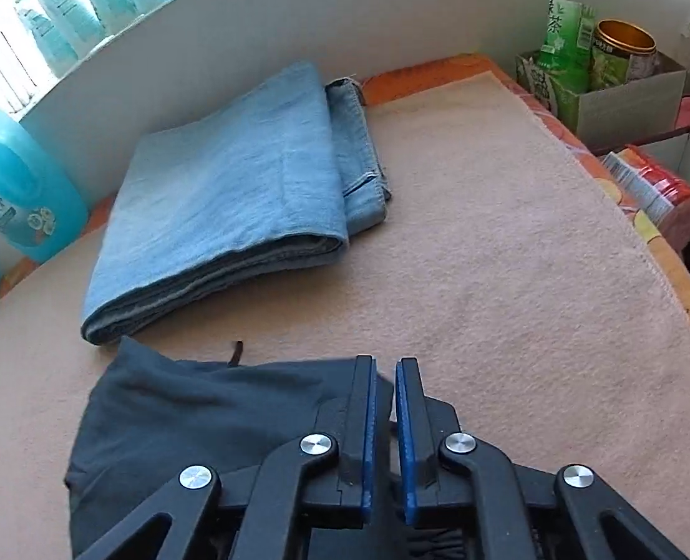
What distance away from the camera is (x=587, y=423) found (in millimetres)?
150

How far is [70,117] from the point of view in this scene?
362 mm

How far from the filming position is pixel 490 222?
9.24 inches

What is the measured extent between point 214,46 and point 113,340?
12.35 inches

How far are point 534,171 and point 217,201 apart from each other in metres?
0.24

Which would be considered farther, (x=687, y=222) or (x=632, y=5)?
(x=632, y=5)

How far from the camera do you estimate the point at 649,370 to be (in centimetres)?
14.9

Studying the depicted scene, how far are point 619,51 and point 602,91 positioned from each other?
0.06 m

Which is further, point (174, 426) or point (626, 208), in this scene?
point (626, 208)

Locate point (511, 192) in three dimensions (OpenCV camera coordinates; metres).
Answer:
(0.115, -0.061, 0.244)

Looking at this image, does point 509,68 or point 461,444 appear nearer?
point 461,444

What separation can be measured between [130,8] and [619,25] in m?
0.65

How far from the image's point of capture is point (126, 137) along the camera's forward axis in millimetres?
406

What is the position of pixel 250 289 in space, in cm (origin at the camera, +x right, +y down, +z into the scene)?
(-6.6, 0.6, 26.5)

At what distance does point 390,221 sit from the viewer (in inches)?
10.29

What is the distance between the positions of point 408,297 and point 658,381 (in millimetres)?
152

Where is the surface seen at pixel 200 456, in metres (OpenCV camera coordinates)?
(-0.072, 0.086, 0.165)

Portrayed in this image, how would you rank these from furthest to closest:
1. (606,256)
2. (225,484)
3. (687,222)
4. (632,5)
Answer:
(632,5)
(687,222)
(606,256)
(225,484)

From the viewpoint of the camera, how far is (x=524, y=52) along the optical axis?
38.1cm

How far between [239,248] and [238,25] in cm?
27.6

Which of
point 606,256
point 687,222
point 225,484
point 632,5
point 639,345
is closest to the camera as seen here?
point 225,484

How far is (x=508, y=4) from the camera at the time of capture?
1.091 feet

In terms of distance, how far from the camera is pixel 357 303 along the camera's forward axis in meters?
0.23
